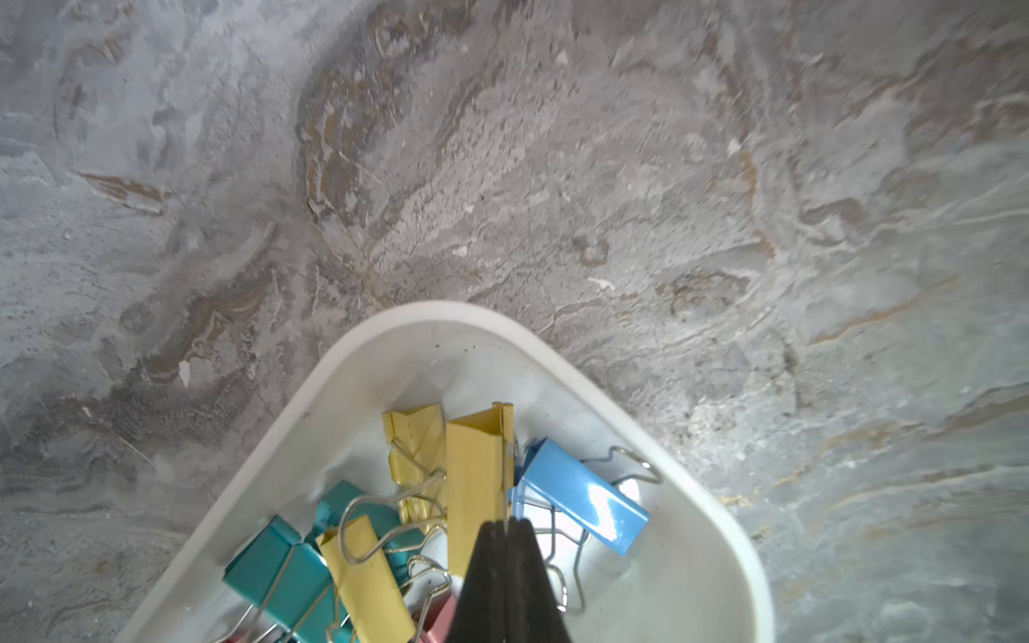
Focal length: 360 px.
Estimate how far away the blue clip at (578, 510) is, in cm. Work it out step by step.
Real span ≈ 5.1 cm
Edge pixels: (524, 471), (630, 547)
Span in the image = √((630 − 524)² + (547 − 471)²) = 130 px
Depth = focal length × real span / span in the image = 360 × 5.1 / 130 = 14.1 cm
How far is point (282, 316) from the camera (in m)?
0.18
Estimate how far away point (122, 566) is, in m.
0.19
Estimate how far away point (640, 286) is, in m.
0.17
